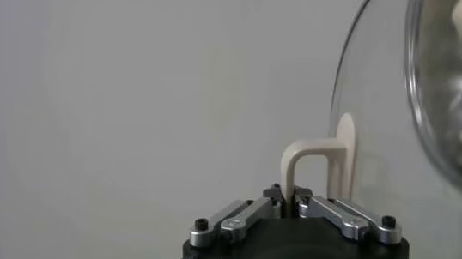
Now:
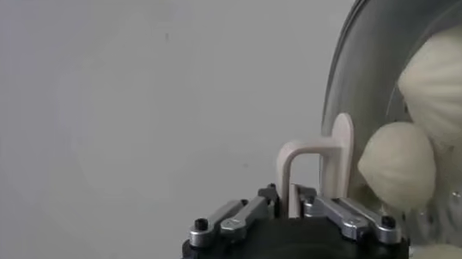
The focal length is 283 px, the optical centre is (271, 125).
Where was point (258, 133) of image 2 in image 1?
[330, 50]
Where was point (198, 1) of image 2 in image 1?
out of view
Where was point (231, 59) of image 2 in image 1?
out of view
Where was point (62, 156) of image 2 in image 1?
[155, 74]
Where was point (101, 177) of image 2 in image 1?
[188, 93]
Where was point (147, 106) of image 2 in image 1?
[229, 26]
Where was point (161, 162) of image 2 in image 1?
[241, 79]
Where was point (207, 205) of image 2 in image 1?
[281, 121]
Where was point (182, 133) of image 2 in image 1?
[260, 51]
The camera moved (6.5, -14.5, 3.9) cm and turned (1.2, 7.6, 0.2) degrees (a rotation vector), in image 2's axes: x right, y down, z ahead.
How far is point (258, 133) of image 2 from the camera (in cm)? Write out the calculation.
Same point in image 1: (330, 50)
Lens distortion: small
With the camera's turn undone = (330, 50) rotated by (-1.2, -7.6, -0.2) degrees = (291, 57)
Shift in y = 57 - 133 = -76 px
Pixels from centre = 57 - 125 = -68 px
Depth = (focal length × move down - pixels from centre × move ahead) / shift = (283 × (-14.5) - (-68) × 3.9) / (-76) = (-4103.5 - (-265.2)) / (-76) = -3838.3 / (-76) = 50.5 cm
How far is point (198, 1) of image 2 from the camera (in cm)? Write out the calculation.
Same point in image 1: out of view, so can't triangulate
Estimated depth ≈ 46.9 cm
